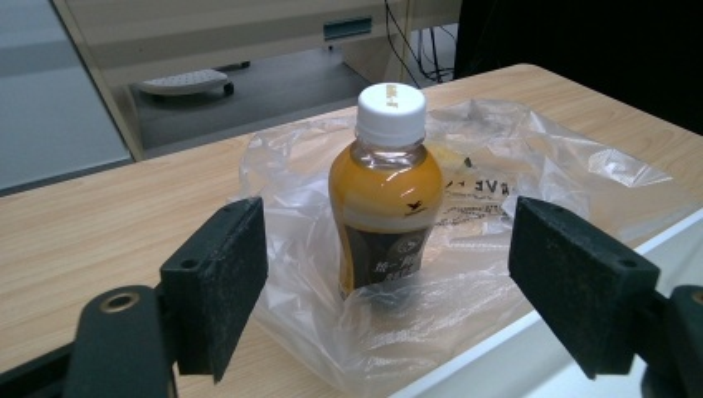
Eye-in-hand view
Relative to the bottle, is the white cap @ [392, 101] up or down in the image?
Up.
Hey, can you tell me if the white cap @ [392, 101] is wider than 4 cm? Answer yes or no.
No.
